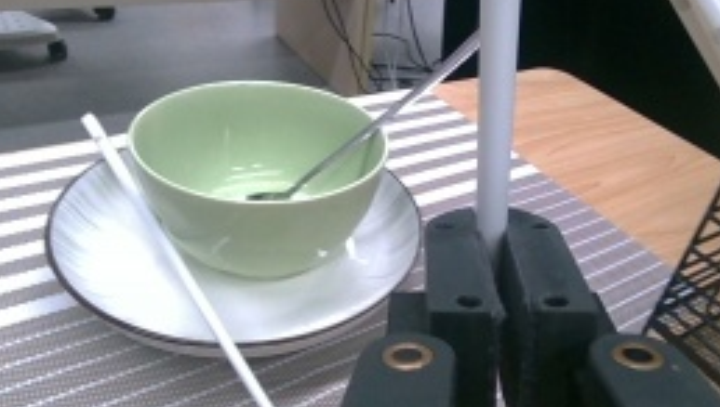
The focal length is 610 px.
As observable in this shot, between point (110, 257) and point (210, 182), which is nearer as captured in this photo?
point (110, 257)

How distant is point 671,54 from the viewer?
3.758 feet

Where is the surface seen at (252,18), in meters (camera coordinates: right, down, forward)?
(-0.374, -0.661, 2.238)

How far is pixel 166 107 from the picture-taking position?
31.9 centimetres

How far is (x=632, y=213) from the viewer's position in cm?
40.5

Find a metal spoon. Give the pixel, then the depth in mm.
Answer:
(383, 121), 317 mm

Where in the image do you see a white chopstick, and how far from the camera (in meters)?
(500,43), 0.091 meters

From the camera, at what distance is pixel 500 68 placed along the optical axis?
93 millimetres

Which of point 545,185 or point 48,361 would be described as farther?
point 545,185

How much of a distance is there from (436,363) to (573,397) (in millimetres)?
21

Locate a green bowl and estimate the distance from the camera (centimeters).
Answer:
(249,163), 35.2 centimeters

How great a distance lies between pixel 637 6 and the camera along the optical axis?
121.3cm

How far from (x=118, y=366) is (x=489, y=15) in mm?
240

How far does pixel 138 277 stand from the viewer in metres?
0.305

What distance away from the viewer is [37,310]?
29.4 cm

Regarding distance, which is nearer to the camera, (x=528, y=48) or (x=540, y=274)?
(x=540, y=274)

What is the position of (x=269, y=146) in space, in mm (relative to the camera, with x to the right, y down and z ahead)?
(-50, -32, 352)

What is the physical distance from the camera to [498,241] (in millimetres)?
101

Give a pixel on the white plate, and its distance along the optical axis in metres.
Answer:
(99, 282), 0.292 metres

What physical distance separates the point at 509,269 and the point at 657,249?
1.076 feet

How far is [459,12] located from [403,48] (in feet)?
1.397
